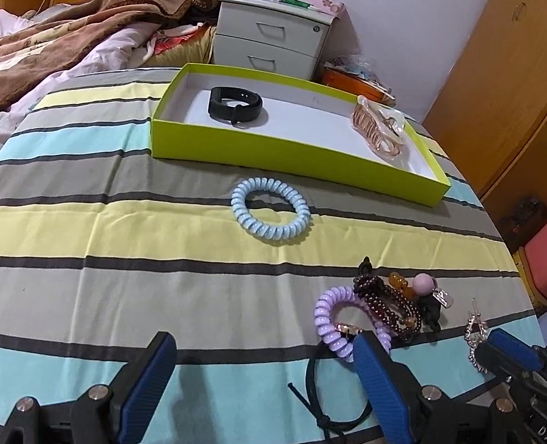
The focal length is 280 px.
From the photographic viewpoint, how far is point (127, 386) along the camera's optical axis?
0.067m

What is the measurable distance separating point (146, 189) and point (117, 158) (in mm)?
48

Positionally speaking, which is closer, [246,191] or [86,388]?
[86,388]

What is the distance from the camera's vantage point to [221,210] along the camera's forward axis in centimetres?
18.4

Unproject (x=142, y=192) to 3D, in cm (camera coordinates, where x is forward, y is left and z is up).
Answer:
(17.7, 8.9, 2.2)

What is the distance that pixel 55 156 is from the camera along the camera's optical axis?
18.1cm

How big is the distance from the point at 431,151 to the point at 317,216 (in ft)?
0.920

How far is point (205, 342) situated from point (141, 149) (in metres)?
0.161

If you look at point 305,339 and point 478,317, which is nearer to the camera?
point 305,339

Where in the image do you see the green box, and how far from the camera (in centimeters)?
[300, 161], 21.4 centimeters

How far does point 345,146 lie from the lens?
0.925ft

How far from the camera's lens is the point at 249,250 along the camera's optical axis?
0.554ft

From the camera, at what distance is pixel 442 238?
0.766 feet

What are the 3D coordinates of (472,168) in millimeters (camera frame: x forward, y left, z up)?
(742, -648, 200)

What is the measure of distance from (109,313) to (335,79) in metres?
1.254

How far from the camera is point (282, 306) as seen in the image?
150 millimetres

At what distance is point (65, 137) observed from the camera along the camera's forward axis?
0.199 metres

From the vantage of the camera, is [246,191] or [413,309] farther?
[246,191]

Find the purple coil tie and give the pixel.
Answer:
(330,327)
